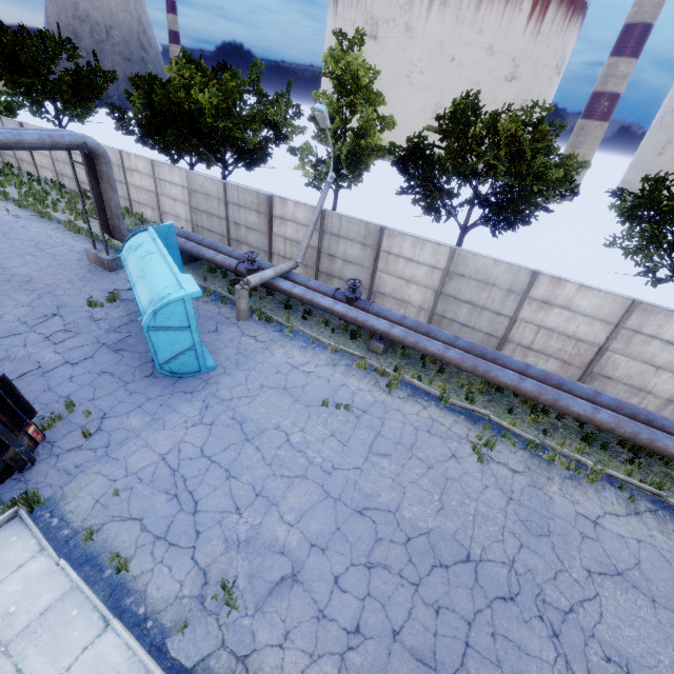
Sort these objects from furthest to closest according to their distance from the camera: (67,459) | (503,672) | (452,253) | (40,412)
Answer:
(452,253)
(40,412)
(67,459)
(503,672)

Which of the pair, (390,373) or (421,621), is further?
(390,373)

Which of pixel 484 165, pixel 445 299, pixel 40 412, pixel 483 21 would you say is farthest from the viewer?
pixel 483 21

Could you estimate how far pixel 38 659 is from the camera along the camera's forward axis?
5.02 m

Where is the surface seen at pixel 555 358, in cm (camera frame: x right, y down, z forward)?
(800, 79, 1234)

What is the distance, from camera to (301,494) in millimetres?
7703

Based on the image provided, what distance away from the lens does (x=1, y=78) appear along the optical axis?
982 inches

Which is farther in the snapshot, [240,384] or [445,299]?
[445,299]

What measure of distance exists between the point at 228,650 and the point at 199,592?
3.34ft

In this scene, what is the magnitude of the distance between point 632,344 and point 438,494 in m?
8.44

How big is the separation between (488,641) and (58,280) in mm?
18097

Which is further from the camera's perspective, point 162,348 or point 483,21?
point 483,21

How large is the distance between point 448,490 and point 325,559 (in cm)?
344

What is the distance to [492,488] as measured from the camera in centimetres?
852

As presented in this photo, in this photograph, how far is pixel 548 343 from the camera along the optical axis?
12258mm

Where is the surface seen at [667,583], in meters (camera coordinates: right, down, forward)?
(6.99, 5.23, 7.14)

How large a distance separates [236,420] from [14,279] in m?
12.1

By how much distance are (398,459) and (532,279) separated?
307 inches

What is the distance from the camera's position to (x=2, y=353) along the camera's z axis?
10.1 m

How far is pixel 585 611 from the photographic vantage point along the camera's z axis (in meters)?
6.51

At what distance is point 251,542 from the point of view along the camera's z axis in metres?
6.68

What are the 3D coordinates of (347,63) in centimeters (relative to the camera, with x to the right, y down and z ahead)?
(49, -1342, 1655)

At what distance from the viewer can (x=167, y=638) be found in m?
5.39
